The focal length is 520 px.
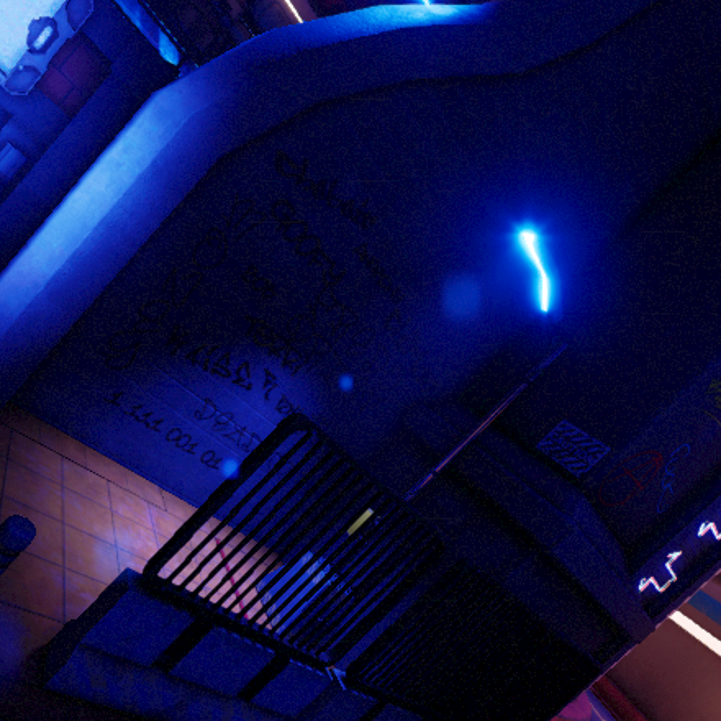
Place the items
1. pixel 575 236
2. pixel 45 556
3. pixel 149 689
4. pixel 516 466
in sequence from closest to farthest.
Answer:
pixel 149 689 < pixel 45 556 < pixel 516 466 < pixel 575 236

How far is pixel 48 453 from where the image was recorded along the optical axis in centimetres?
611

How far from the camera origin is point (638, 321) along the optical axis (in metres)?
9.09

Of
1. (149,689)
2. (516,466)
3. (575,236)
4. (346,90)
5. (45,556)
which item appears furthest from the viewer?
(575,236)

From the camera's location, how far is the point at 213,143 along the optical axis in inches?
246

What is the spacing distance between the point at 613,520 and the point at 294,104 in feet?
25.0

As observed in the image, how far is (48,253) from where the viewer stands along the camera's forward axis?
5.91 metres

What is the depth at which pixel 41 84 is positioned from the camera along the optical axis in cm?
699

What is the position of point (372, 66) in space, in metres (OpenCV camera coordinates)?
(0.08, -3.49, 6.85)

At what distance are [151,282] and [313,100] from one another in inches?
117

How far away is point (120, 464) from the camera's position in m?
7.44

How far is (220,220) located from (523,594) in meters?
6.63

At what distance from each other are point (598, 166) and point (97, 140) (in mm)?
7852

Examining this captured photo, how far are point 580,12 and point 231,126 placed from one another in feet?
16.5

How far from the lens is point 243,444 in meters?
8.35

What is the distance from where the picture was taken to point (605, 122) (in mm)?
9310

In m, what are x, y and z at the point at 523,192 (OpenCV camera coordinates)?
(2.50, -2.59, 9.08)

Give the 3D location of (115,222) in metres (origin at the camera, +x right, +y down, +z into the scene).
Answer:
(-2.87, -1.59, 6.01)

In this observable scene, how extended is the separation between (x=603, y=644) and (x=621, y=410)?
5.39 m

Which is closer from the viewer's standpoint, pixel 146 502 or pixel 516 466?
pixel 146 502

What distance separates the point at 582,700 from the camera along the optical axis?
55.5 ft

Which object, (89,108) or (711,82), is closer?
(89,108)
